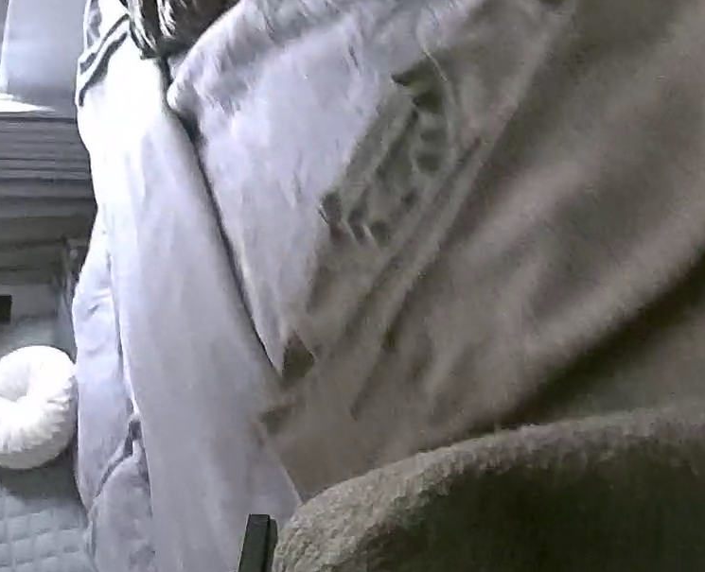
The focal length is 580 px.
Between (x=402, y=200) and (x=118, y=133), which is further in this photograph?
(x=118, y=133)

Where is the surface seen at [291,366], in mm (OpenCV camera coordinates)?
(-55, 73, 524)

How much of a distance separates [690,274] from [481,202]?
0.470 ft

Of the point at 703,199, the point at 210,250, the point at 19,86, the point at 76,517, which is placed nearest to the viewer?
the point at 703,199

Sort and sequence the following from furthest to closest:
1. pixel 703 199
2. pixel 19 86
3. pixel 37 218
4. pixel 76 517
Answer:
pixel 37 218 → pixel 19 86 → pixel 76 517 → pixel 703 199

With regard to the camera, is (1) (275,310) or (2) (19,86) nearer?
(1) (275,310)

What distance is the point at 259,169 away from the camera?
0.610 meters

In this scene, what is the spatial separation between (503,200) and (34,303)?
2.341 metres

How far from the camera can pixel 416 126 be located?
388 millimetres

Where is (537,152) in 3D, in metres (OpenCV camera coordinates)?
(0.103, -0.076, 0.306)

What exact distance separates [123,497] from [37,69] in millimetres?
1519

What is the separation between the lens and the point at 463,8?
344 mm

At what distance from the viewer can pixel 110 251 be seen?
1142mm

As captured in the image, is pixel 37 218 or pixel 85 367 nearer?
pixel 85 367

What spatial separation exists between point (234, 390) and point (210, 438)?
0.075 metres

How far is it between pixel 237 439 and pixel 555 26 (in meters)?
0.484

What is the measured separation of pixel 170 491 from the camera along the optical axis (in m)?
0.763

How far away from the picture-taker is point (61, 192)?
204.2cm

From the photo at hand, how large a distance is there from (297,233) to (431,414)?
0.782 ft

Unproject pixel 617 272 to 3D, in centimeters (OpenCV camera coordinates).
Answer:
(12.7, -1.0, 25.8)

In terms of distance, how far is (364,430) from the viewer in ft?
1.379

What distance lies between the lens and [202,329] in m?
0.671

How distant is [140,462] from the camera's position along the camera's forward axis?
106.7 cm
